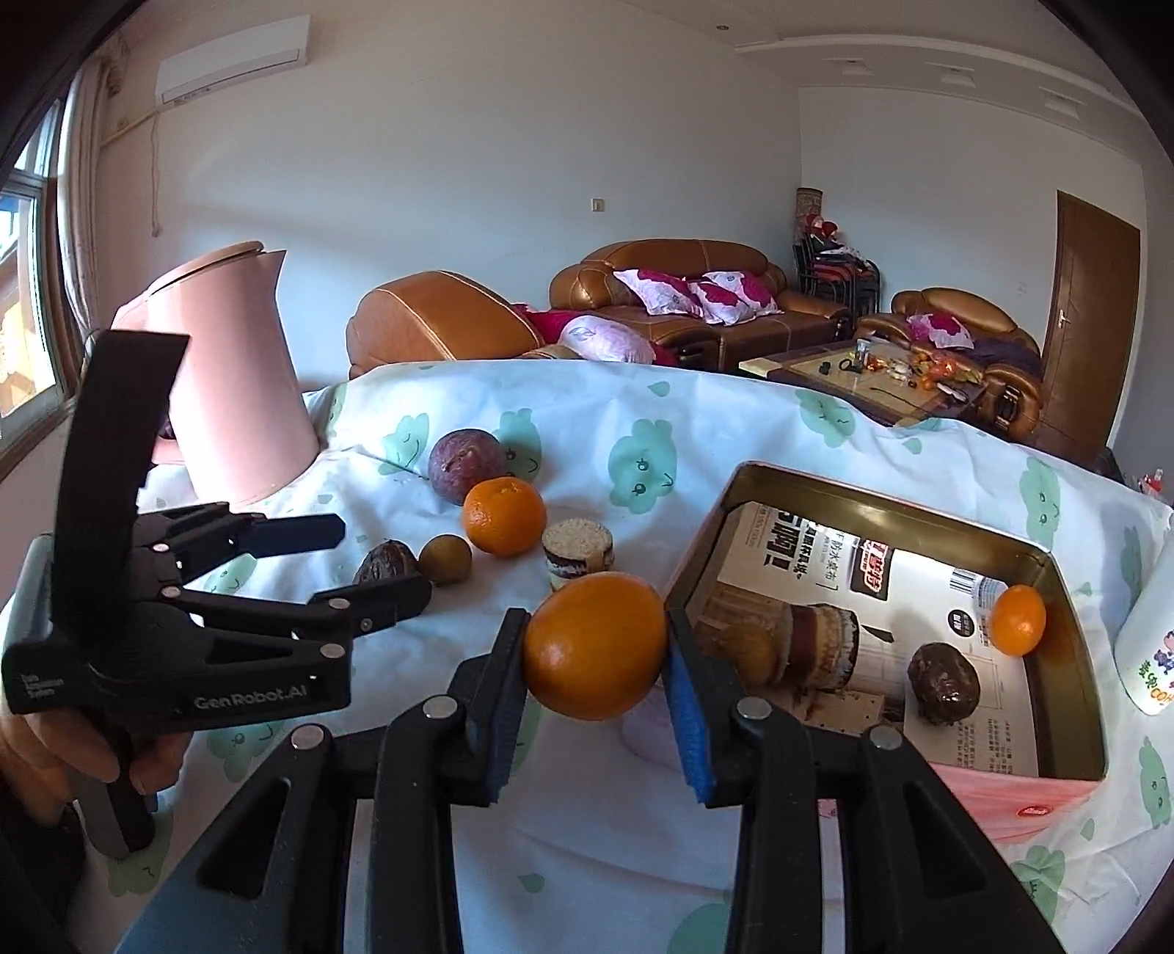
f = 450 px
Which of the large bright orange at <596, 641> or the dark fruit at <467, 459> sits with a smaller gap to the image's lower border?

the large bright orange

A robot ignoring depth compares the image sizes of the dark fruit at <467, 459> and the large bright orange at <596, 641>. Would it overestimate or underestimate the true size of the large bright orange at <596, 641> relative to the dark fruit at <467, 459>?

overestimate

